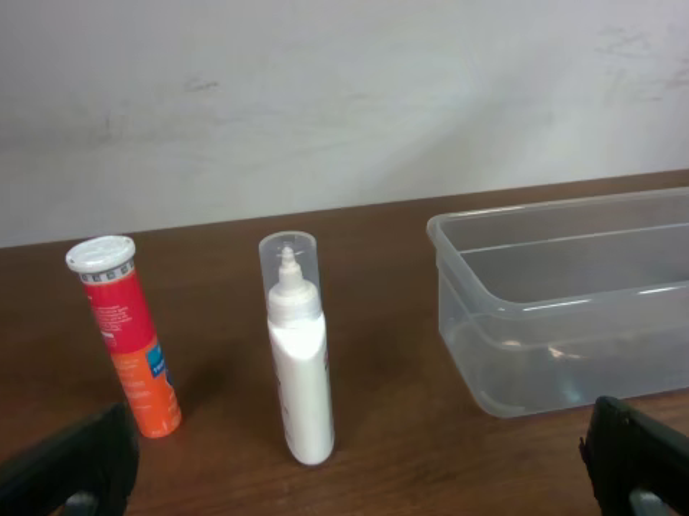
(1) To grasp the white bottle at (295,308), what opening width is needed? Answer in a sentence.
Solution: It measures about 28 mm.
